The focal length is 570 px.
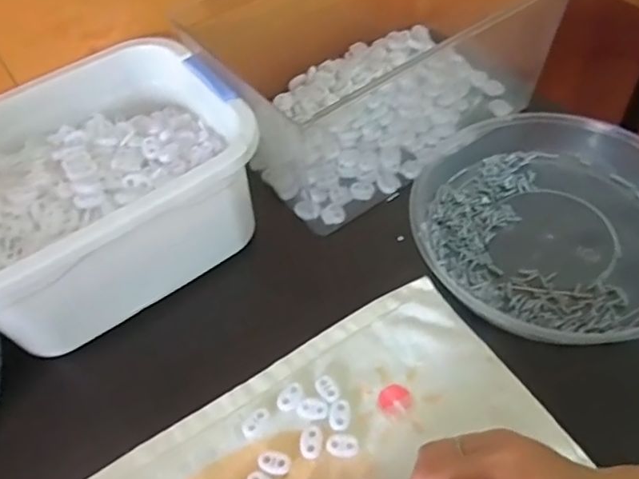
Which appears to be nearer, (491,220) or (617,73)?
(491,220)

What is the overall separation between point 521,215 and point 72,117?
40.5 centimetres

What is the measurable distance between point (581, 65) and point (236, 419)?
1.185 m

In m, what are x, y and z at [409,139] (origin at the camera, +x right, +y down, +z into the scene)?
(0.089, -0.098, 0.558)

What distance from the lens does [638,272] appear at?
0.448 m

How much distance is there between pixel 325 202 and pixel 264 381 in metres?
0.178

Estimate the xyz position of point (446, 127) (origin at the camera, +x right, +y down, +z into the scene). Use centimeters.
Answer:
(12.9, -11.2, 57.0)

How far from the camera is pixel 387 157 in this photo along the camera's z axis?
0.542 m

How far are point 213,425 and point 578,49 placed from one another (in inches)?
46.65

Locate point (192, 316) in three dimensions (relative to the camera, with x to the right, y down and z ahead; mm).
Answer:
(-111, 68, 498)

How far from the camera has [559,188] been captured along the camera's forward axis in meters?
0.515

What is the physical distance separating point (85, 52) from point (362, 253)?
0.293m

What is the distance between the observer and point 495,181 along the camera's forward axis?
20.40 inches

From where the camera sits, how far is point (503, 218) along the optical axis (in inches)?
19.49

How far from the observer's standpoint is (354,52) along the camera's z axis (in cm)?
62.3

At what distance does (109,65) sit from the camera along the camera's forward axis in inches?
19.91

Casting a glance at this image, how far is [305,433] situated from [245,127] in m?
0.226

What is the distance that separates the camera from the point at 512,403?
386 mm

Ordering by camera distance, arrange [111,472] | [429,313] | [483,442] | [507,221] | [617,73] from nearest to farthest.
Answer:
[483,442] → [111,472] → [429,313] → [507,221] → [617,73]

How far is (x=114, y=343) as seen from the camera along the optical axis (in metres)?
0.468

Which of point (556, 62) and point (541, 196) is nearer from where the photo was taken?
point (541, 196)

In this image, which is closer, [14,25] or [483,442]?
[483,442]

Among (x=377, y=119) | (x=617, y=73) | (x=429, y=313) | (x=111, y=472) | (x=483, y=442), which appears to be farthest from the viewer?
(x=617, y=73)
